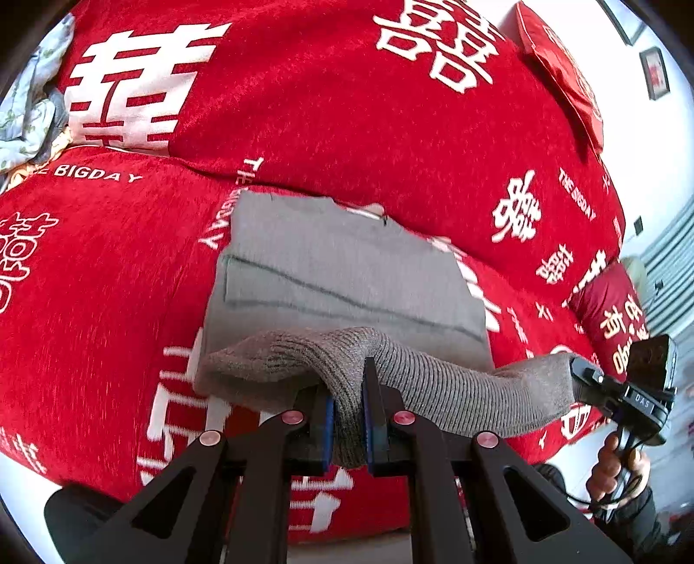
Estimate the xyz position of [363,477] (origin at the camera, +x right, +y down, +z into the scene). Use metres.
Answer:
(0.014, 0.185, 0.228)

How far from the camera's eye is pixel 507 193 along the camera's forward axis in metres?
0.515

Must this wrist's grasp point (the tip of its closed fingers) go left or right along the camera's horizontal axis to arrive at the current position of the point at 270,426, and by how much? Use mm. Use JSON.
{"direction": "left", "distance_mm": 24}

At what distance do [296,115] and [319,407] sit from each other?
1.442 ft

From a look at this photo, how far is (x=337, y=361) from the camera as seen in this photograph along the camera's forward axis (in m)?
0.100

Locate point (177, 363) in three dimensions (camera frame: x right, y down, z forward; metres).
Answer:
(-0.166, 0.066, 0.213)

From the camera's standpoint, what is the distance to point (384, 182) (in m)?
0.459

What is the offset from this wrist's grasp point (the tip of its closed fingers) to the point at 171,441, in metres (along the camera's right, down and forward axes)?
(-0.157, 0.095, 0.042)

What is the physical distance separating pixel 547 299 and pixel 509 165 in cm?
57.5

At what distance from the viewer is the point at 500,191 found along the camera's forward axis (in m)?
0.509

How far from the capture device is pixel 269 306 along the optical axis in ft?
0.891

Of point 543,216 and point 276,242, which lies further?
point 543,216

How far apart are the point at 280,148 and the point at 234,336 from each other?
32.5cm

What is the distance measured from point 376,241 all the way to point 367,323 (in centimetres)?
18.8

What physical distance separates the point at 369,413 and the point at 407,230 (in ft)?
1.716

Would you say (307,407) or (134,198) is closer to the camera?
(307,407)

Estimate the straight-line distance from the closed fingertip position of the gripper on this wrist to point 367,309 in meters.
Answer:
0.189

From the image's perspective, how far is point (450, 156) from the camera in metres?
0.442

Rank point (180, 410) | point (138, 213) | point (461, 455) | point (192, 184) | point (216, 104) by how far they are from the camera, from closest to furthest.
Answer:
point (461, 455), point (180, 410), point (138, 213), point (216, 104), point (192, 184)

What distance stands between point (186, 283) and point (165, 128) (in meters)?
0.307

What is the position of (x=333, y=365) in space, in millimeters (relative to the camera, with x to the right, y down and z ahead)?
(-6, 27, 98)

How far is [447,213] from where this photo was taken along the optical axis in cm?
52.1

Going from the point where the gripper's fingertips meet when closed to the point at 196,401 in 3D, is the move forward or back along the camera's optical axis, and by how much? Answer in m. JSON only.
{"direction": "forward", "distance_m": 0.069}

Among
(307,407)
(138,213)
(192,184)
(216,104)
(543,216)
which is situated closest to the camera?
(307,407)

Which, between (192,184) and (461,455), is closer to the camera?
(461,455)

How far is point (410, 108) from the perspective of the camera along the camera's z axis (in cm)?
37.8

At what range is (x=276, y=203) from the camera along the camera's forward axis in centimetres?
38.8
